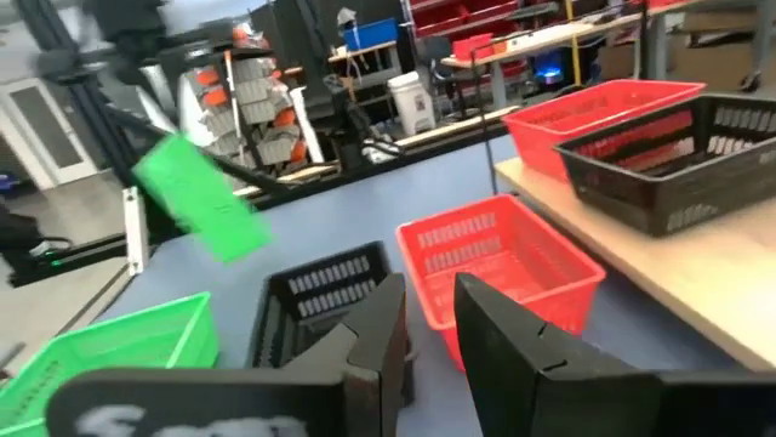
- Which side of the image centre has room free of the black basket at (701,145), left or right?
A: left
B: right
- A: left
- From the viewpoint of someone looking out from the camera, is the red basket at (559,120) on their right or left?
A: right
B: left
- A: right
